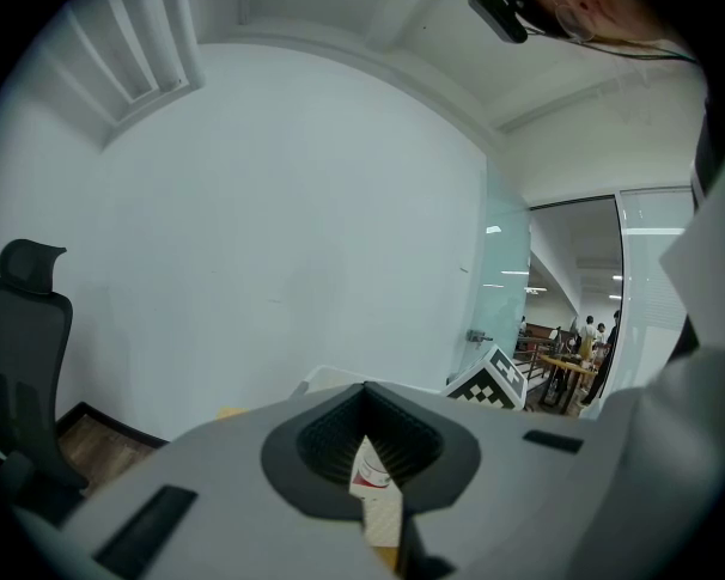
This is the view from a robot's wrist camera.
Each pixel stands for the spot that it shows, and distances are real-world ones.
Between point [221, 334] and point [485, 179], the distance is 210.2 centimeters.
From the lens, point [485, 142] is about 149.2 centimeters away.
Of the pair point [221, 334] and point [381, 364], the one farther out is point [381, 364].
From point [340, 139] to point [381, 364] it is 125.5 centimeters.
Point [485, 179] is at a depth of 122.2 centimeters.
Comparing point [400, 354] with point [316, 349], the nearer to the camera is point [316, 349].
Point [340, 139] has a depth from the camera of 78.4 centimeters.
